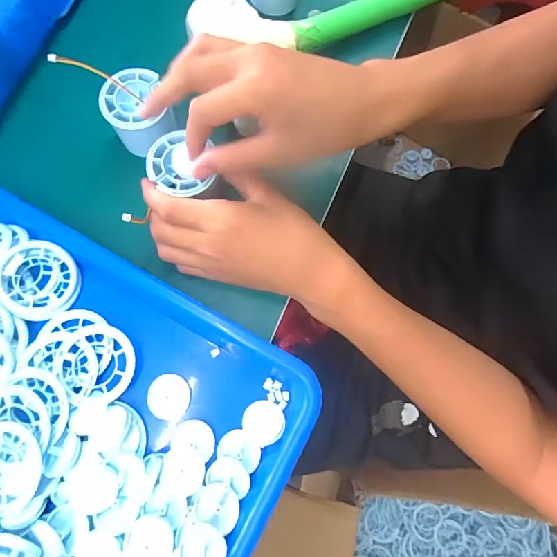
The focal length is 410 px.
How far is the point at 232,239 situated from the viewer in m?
0.285

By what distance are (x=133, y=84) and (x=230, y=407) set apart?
0.883 ft

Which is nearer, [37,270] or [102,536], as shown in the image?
[102,536]

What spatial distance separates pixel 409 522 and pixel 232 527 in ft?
2.348

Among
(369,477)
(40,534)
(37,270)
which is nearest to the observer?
(40,534)

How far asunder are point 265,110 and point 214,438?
233 millimetres

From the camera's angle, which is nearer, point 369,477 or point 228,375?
point 228,375

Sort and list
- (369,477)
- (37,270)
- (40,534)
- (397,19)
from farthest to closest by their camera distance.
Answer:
1. (369,477)
2. (397,19)
3. (37,270)
4. (40,534)

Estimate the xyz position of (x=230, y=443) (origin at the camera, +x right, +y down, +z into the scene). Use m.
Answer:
(-0.036, 0.120, 0.308)

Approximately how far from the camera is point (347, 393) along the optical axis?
521mm

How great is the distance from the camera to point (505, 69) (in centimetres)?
29.8

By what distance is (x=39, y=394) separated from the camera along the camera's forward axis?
29.2cm

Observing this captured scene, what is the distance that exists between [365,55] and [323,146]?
19.8 cm

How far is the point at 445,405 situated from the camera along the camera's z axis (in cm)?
33.1

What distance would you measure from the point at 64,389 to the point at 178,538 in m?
0.129

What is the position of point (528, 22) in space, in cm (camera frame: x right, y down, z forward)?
(19.6, -20.2, 31.8)

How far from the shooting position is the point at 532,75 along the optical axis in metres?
0.305

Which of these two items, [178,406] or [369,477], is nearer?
[178,406]

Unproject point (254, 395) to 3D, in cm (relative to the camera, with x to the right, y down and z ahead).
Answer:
(-1.9, 8.8, 32.0)

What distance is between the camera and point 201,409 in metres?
0.313

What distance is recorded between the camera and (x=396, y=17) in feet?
1.280

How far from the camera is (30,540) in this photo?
10.78 inches

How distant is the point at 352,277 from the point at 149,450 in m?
0.192
